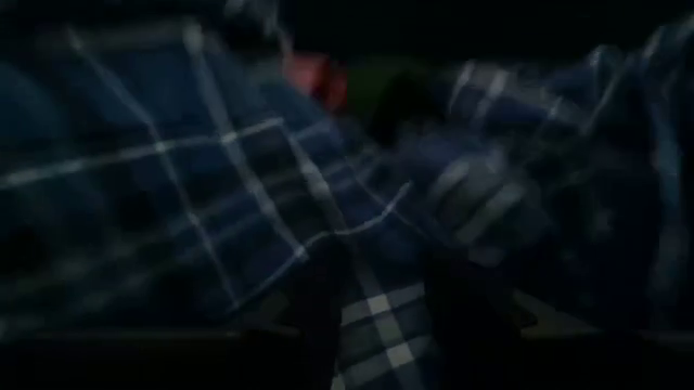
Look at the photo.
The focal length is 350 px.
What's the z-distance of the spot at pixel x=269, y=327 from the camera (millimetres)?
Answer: 57 mm
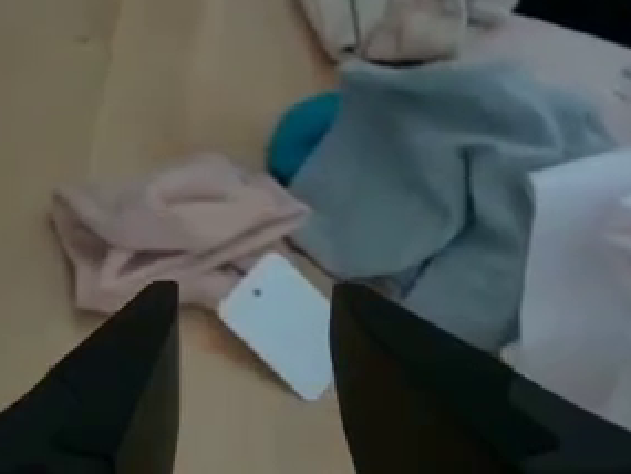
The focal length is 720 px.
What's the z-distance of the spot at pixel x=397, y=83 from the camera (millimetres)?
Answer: 287 mm
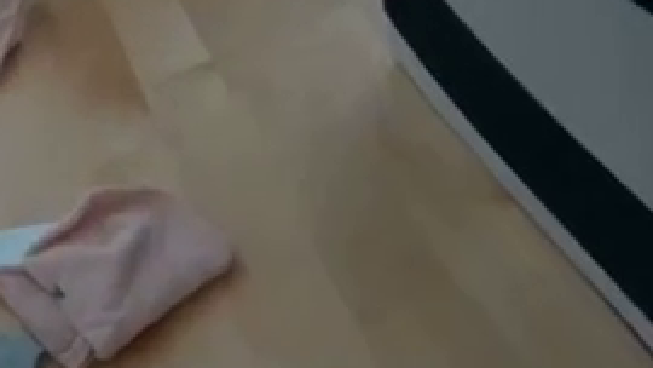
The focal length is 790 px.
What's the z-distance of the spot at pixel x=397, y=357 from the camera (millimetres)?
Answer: 310 mm
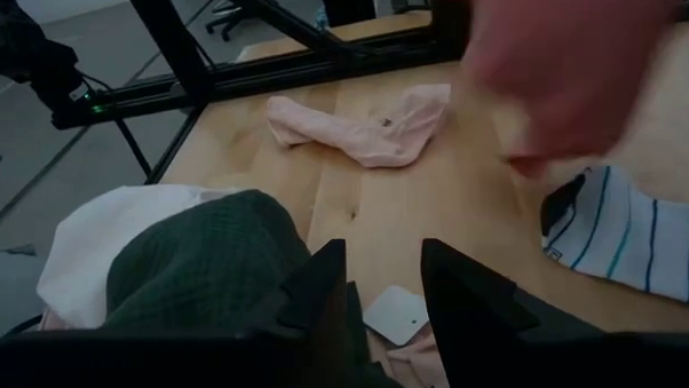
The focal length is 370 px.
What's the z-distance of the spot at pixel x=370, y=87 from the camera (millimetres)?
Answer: 474 mm
